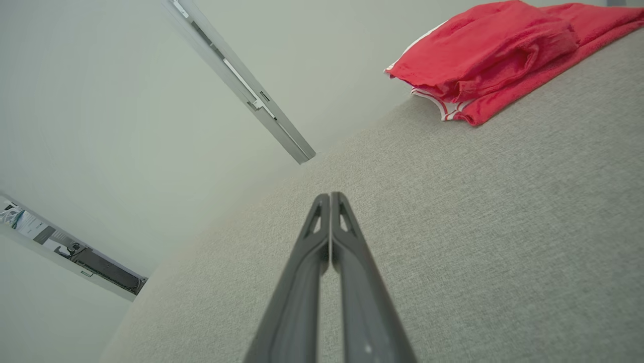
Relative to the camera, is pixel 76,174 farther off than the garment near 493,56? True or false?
True
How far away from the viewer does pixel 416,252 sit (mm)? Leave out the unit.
207
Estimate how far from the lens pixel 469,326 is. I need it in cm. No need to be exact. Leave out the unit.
16
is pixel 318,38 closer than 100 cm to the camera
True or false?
True
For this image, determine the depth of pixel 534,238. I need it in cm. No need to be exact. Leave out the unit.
16
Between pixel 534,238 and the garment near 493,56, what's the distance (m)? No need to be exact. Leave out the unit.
0.19
